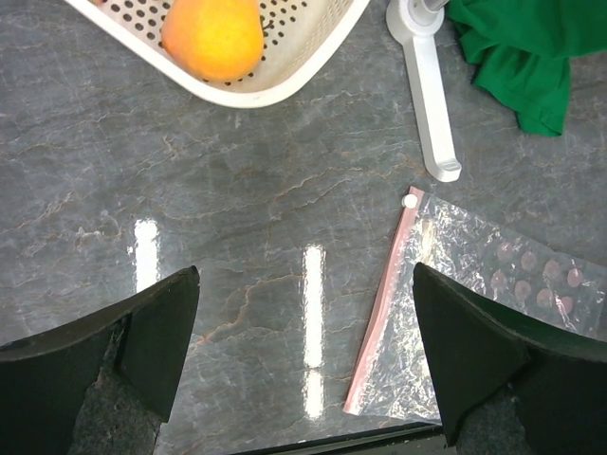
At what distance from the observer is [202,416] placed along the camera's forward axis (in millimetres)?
365

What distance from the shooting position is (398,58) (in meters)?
0.419

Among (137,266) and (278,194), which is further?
(278,194)

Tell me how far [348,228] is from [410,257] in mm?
83

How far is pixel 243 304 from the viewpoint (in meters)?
0.374

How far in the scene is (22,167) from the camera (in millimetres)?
315

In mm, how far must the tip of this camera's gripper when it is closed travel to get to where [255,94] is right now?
186

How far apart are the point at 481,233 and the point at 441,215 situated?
0.206 ft

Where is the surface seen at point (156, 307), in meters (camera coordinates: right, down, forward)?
(-0.045, 0.023, 0.108)

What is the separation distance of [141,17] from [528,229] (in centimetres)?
50.1

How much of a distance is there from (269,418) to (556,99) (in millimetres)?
511

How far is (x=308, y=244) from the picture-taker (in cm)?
39.3

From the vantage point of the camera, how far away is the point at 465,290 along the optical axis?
0.115 m

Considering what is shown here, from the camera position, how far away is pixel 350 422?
41.3 centimetres

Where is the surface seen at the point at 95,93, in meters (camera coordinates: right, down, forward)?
(-0.192, -0.122, 0.330)

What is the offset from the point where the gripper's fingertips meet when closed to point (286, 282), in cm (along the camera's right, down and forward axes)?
(-2.1, 3.7, 23.8)

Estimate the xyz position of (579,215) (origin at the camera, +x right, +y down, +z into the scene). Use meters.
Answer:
(0.373, -0.018, 0.507)

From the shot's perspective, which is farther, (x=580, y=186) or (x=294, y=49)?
(x=580, y=186)

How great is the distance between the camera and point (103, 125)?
13.10 inches

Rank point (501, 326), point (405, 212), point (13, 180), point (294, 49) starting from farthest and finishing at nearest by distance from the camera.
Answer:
point (405, 212), point (294, 49), point (13, 180), point (501, 326)

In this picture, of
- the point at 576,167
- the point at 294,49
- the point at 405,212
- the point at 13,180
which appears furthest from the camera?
the point at 576,167

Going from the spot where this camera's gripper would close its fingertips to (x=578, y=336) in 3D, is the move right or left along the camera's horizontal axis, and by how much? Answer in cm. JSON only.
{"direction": "right", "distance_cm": 6.1}

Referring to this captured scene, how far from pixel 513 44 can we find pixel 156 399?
426mm

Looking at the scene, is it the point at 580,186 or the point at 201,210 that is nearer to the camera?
the point at 201,210

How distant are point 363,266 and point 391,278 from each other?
36 mm

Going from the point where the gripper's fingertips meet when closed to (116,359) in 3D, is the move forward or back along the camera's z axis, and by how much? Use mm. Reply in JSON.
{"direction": "back", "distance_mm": 64}

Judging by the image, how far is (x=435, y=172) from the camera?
41.5cm
